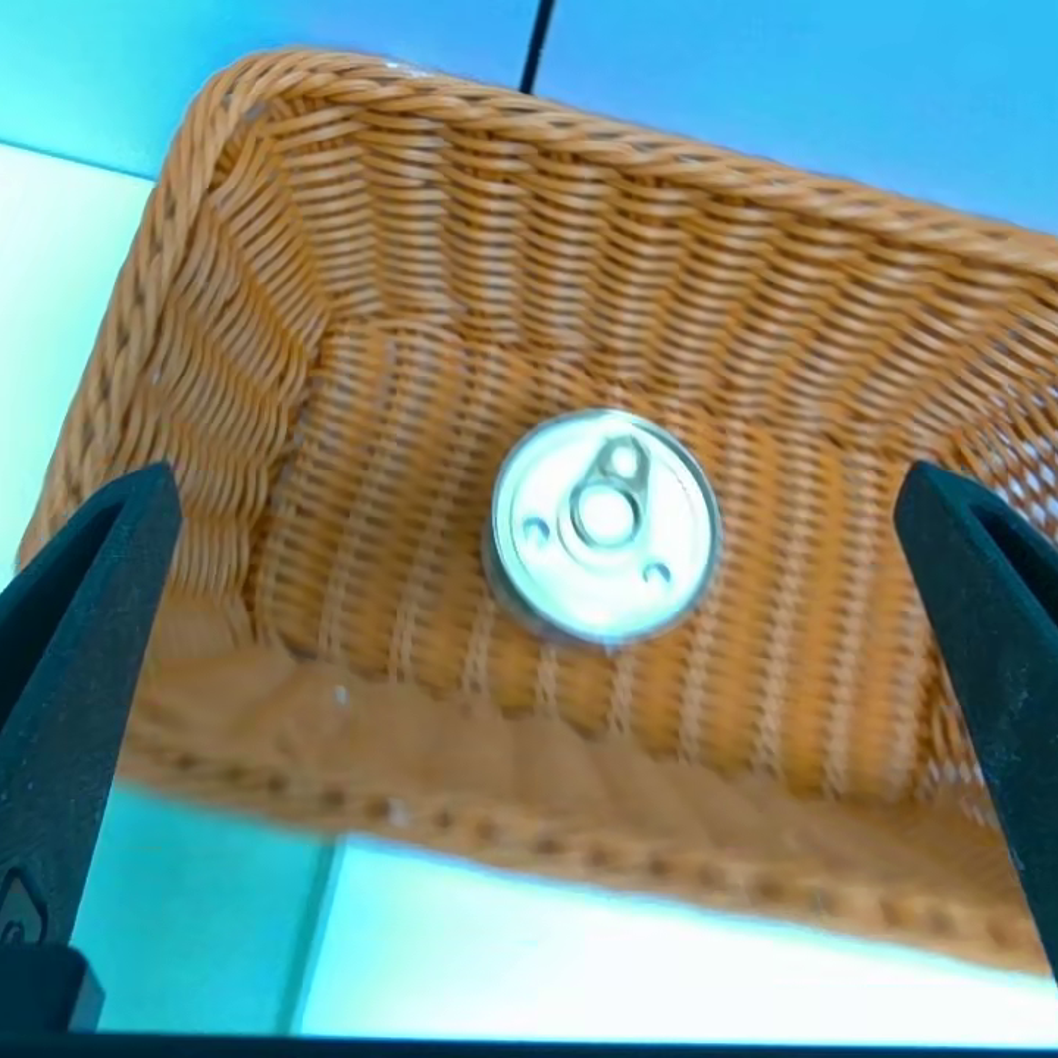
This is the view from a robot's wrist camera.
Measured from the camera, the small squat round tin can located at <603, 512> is 28.0 cm away.
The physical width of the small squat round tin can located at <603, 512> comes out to 6.8 cm.
